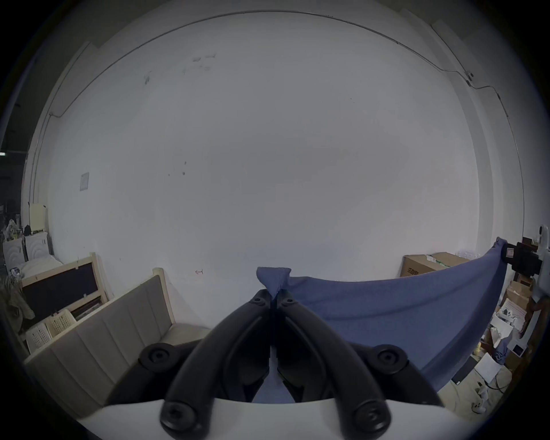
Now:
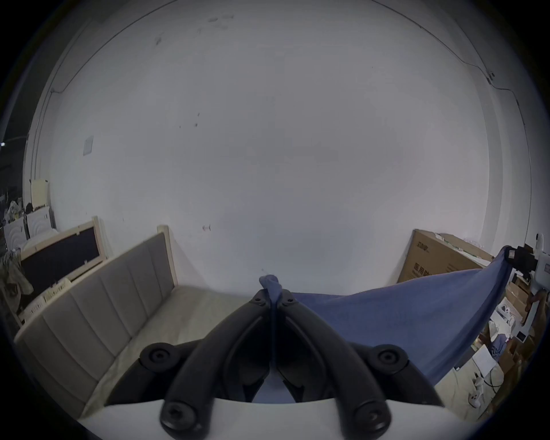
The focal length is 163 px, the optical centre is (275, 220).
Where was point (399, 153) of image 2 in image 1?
[382, 184]
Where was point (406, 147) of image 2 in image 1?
[389, 177]
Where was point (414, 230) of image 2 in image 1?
[404, 257]
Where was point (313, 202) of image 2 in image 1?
[298, 244]
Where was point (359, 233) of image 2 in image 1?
[347, 268]
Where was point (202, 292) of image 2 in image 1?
[199, 329]
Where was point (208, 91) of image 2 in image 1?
[193, 137]
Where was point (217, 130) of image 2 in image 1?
[204, 178]
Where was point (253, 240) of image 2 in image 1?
[244, 282]
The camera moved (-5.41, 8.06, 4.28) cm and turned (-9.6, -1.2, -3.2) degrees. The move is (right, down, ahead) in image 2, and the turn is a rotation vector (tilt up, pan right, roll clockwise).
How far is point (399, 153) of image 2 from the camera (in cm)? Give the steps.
Same point in image 1: (382, 184)
Lens distortion: too large to triangulate
Depth by eye ≈ 69.0 cm
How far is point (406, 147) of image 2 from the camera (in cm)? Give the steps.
Same point in image 1: (389, 177)
Lens distortion: too large to triangulate
Depth by eye ≈ 67.8 cm
